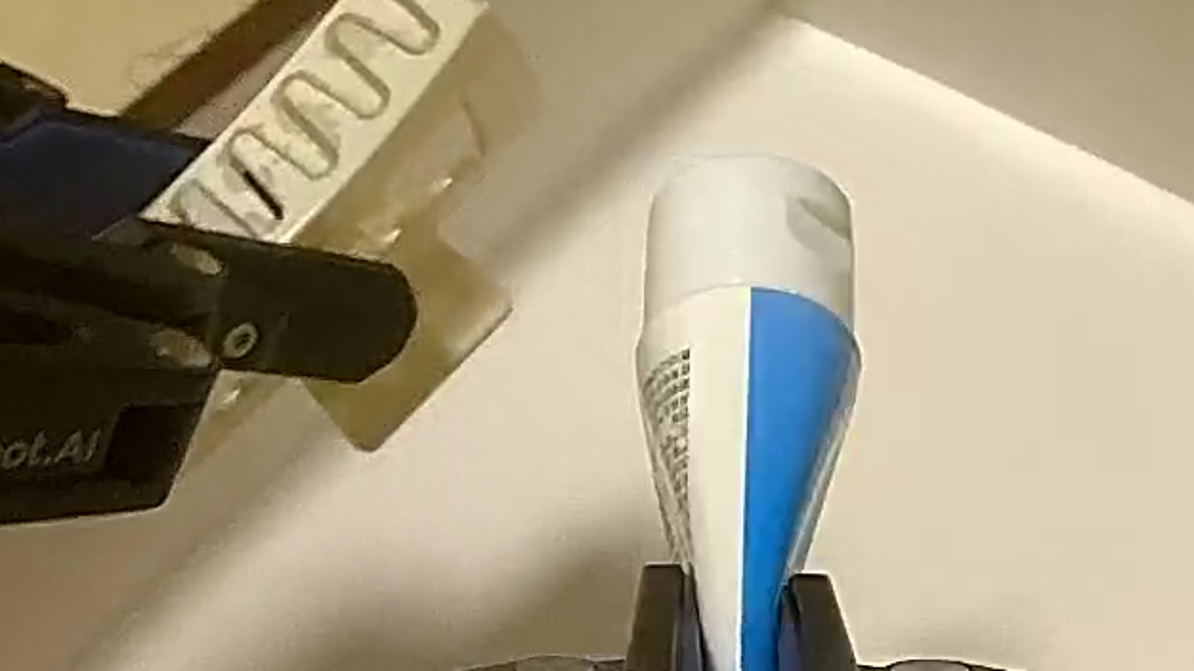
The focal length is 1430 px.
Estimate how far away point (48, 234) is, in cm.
14.3
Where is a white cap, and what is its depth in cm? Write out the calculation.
Location: (730, 222)
Opposite edges: (648, 230), (850, 243)
Apparent span = sqrt((850 - 648)^2 + (243 - 230)^2) = 202 px
Actual span: about 2.3 cm
Depth = focal length * actual span / apparent span = 1430 * 2.3 / 202 = 16.3 cm
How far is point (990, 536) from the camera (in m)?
0.319
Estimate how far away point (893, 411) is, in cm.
34.5
